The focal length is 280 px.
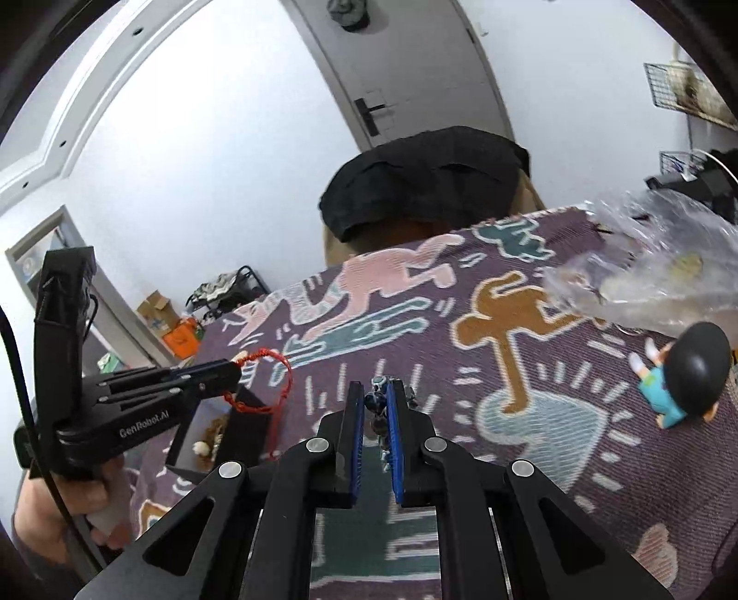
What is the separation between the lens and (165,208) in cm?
155.8

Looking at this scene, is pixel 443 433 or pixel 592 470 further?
pixel 443 433

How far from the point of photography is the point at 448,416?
0.235m

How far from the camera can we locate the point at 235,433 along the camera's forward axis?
25.5 centimetres

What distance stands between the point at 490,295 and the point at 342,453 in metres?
0.297

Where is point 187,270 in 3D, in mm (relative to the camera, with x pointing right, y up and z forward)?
(-1487, 379, 1908)

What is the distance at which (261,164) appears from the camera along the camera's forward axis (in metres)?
1.440

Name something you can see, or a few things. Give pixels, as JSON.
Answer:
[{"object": "grey-green bead bracelet", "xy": [381, 418]}]

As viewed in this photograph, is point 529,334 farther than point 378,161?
No

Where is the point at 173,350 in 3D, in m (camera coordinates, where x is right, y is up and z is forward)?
(-1.973, -0.320, 2.294)

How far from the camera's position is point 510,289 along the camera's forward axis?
317mm

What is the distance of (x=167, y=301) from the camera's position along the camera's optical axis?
6.818ft

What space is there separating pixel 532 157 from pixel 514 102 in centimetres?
32.2

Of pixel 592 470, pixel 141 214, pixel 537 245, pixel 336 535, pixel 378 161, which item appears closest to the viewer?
pixel 592 470

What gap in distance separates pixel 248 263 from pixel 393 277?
1.740m

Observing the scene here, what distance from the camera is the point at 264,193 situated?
1.557m

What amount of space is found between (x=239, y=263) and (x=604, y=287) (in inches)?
82.18

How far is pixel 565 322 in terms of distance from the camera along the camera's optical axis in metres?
0.247
